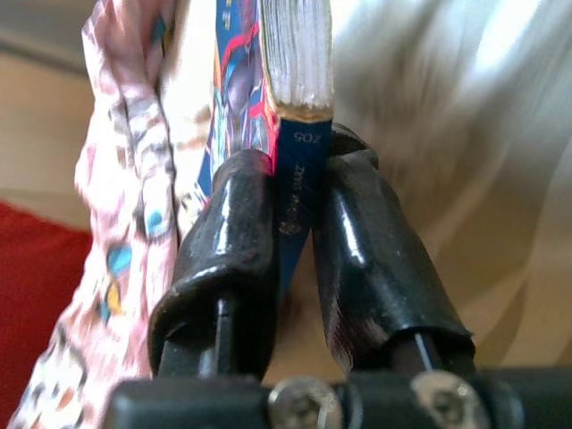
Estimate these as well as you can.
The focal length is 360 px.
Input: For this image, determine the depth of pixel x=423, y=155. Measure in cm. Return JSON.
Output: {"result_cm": 10.4}
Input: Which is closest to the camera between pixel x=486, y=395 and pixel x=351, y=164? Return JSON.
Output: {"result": "pixel x=486, y=395"}
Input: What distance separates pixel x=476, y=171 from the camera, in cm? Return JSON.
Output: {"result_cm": 9.5}
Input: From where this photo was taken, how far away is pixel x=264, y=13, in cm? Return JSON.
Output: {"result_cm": 7.6}
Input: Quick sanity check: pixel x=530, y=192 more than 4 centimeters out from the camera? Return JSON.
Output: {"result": true}
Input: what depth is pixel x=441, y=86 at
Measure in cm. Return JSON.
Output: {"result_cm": 9.8}
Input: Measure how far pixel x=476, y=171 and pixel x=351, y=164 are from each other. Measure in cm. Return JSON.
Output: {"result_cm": 3.8}
